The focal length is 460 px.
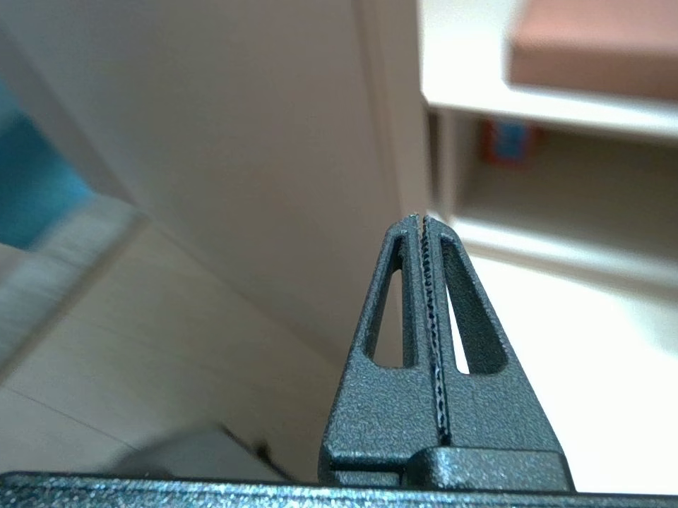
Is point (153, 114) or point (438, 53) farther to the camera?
point (438, 53)

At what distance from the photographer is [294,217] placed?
22.52 inches

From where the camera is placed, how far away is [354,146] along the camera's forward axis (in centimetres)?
37.8

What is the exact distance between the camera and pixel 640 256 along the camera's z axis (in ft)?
2.987

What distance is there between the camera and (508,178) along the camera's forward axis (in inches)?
44.28

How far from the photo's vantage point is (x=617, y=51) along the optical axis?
62.7cm

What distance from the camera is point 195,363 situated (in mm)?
1033

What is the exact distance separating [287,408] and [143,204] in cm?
61.9

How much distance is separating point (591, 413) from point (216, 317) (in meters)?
0.817

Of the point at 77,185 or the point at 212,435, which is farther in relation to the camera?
the point at 77,185

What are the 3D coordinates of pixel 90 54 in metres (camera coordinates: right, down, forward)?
(-0.342, -0.276, 0.659)

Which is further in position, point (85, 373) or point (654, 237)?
point (85, 373)

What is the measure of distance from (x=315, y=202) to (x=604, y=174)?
2.869ft

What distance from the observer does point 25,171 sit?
1.589m

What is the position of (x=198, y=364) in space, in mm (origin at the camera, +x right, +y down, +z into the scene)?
(-306, 243, 1030)

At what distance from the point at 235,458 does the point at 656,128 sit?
79.5cm

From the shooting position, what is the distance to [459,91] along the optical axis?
79.5cm
